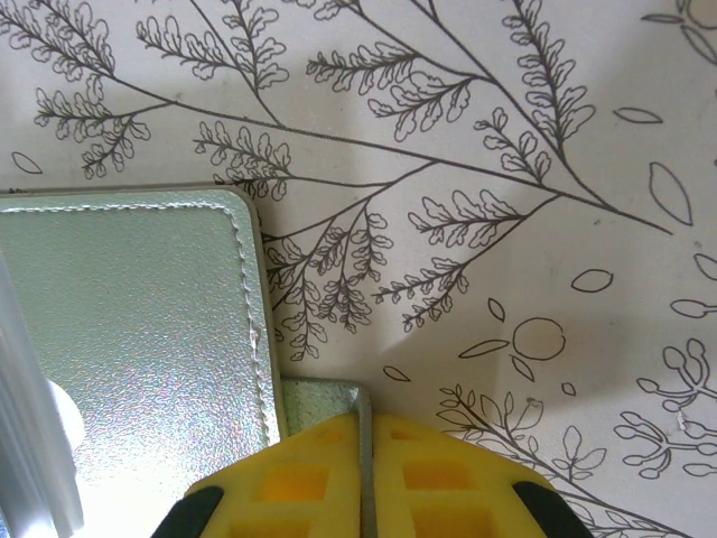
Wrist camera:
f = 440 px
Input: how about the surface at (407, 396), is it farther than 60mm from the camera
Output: Yes.
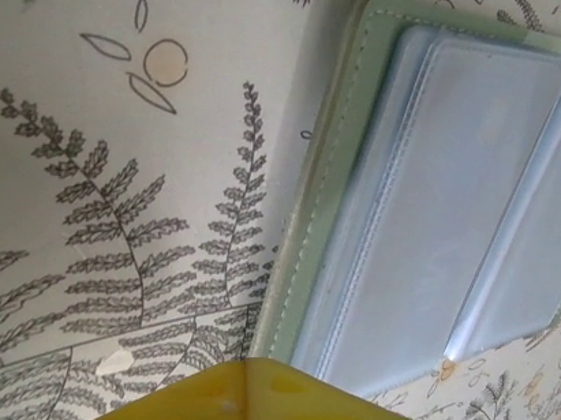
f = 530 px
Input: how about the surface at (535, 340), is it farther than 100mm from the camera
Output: Yes.
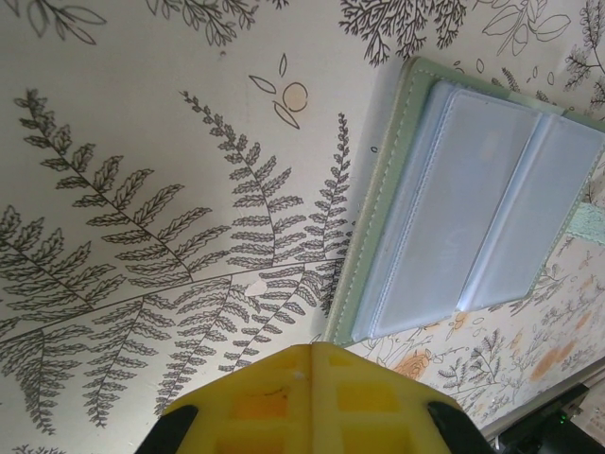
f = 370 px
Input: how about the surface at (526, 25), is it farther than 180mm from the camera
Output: No.
